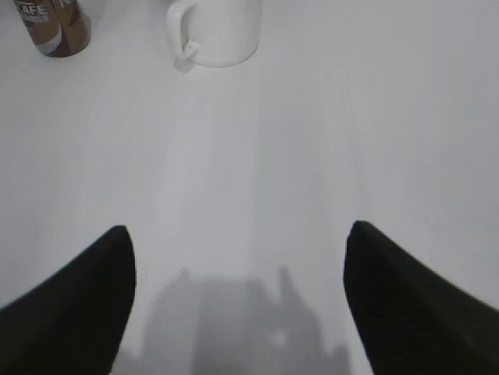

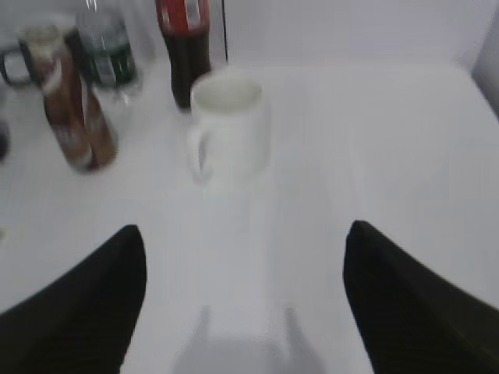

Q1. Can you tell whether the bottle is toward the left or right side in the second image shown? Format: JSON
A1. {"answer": "left"}

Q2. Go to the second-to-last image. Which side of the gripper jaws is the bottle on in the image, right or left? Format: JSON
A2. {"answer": "left"}

